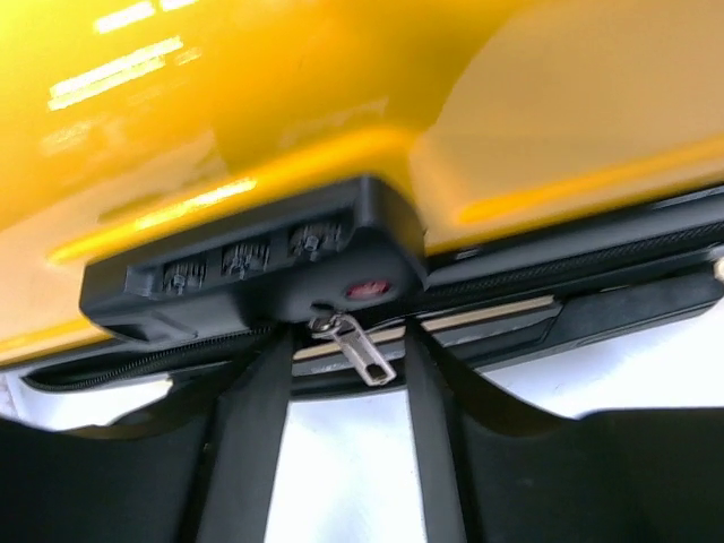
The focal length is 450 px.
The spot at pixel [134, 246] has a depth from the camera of 4 inches.
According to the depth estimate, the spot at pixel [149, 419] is 3 inches from the camera.
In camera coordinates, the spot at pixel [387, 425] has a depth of 10 inches.
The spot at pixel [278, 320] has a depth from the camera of 5 inches.
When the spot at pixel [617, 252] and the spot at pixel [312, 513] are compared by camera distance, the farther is the spot at pixel [312, 513].
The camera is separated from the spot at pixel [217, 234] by 4 inches.
